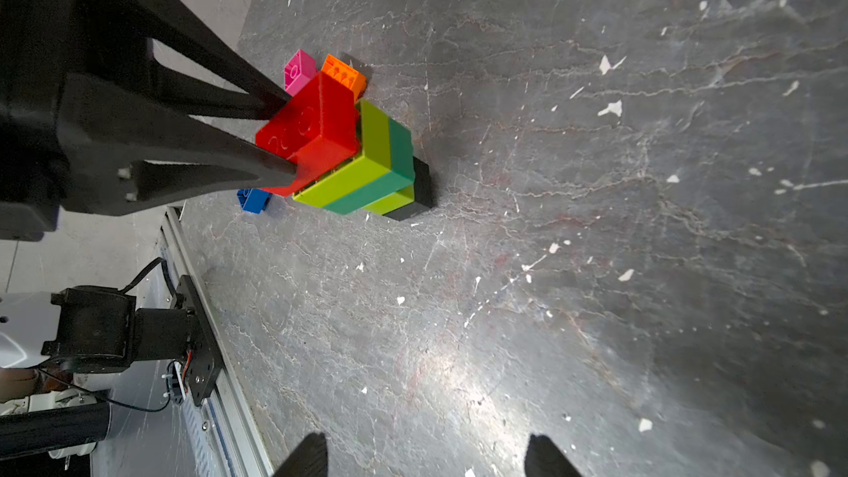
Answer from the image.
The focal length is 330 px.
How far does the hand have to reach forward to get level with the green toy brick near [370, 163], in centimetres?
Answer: 10.8
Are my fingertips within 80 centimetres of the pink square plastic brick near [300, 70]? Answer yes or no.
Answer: yes
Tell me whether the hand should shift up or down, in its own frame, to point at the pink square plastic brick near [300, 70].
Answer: up
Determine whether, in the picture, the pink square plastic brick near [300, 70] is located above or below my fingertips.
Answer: above
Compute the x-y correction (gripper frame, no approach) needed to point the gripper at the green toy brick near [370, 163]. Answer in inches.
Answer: left 1.3, up 2.1
